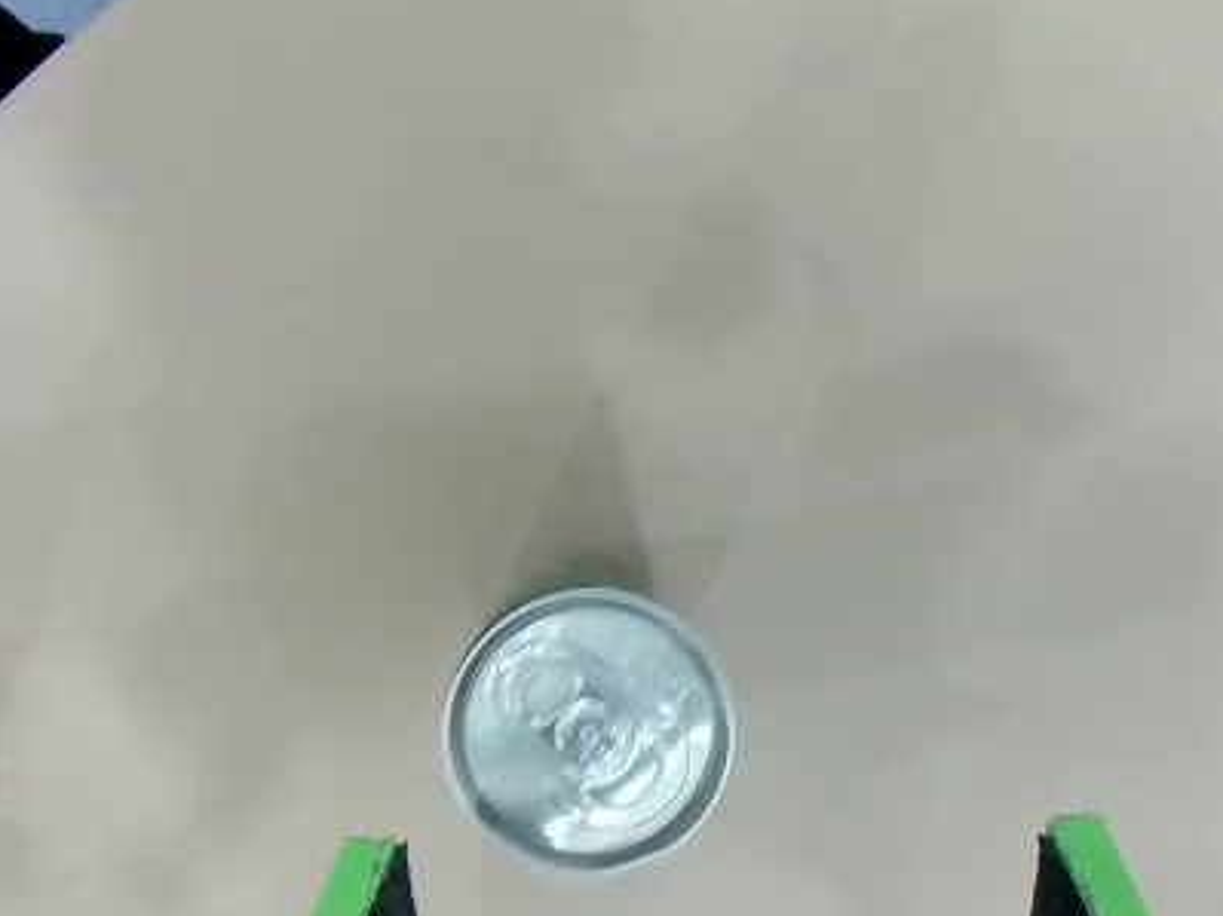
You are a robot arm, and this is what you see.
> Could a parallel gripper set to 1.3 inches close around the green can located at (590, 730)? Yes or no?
no
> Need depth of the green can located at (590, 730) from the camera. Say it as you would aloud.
eight inches
